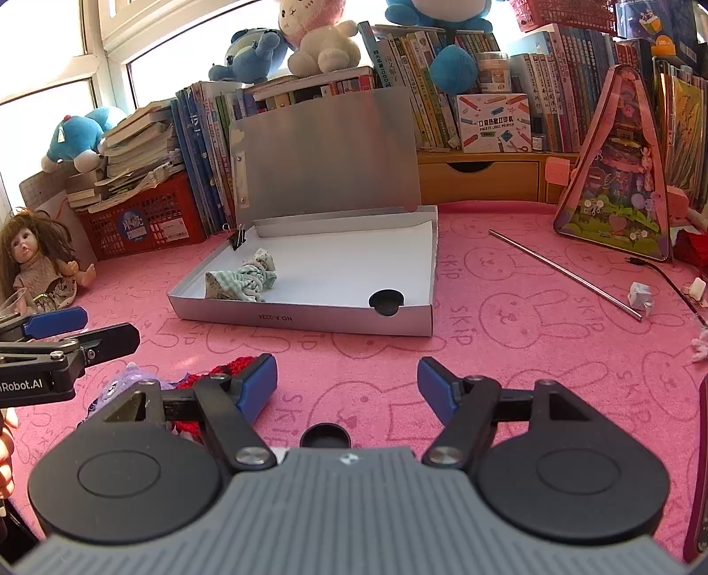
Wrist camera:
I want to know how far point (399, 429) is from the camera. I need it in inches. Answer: 8.2 inches from the camera.
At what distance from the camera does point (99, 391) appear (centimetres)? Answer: I'd estimate 26.7 centimetres.
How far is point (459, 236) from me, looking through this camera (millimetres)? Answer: It's about 426 millimetres away.
